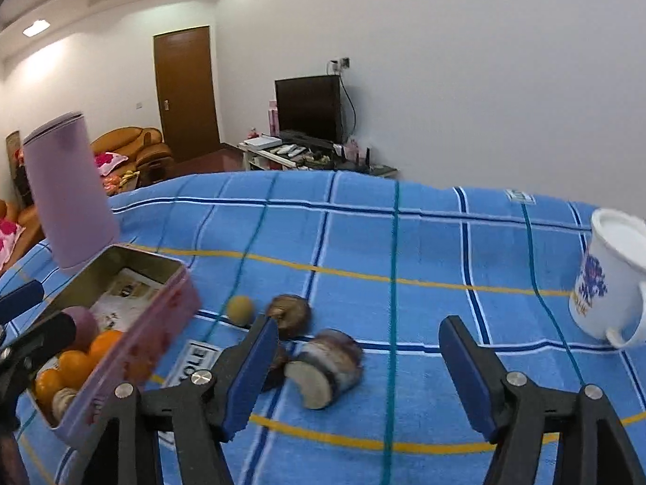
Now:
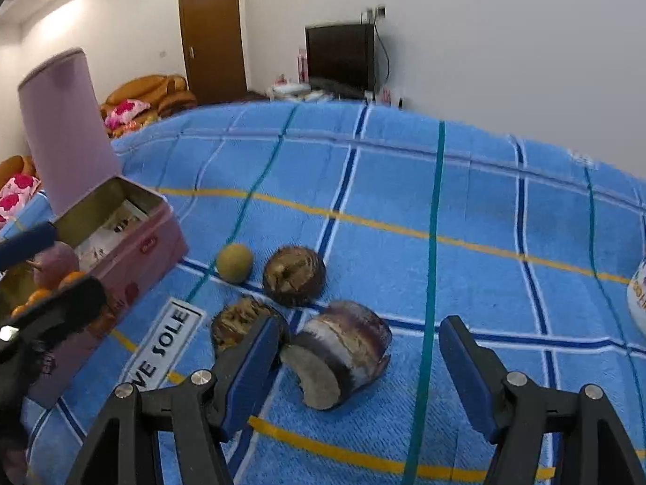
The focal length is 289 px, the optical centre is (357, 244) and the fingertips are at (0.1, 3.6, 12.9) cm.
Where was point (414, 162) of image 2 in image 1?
[376, 219]
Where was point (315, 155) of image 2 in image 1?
[295, 218]
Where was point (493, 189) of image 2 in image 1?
[442, 234]
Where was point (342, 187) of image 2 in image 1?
[319, 245]
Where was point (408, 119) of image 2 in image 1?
[370, 184]
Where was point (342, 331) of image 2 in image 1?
[328, 349]
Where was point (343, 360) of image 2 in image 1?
[331, 369]
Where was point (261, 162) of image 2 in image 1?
[251, 227]
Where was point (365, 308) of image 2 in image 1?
[343, 334]
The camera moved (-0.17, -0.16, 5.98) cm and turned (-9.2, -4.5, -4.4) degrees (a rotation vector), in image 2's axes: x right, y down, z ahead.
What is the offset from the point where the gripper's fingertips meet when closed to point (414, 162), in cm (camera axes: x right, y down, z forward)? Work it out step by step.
Same point in image 1: (376, 219)
Lens distortion: too large to triangulate
Depth by eye: about 23.9 cm
Right of the camera: about 4.9 cm
Down from the camera: about -7.1 cm
Offset = (right, down, depth) - fingertips = (4.9, -7.1, 23.9) - (0.1, 3.6, 12.9) = (4.8, -10.7, 11.0) cm
Would closing now pinch that exact spot? no
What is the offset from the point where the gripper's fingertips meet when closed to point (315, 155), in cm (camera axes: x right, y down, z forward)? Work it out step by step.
Same point in image 1: (295, 218)
Lens distortion: too large to triangulate
Depth by eye: about 25.6 cm
Right of the camera: about -3.8 cm
Down from the camera: about -8.2 cm
Offset = (right, down, depth) - fingertips = (-3.8, -8.2, 25.6) - (0.1, 3.6, 12.9) = (-3.9, -11.8, 12.7) cm
Would closing now pinch that exact spot? no
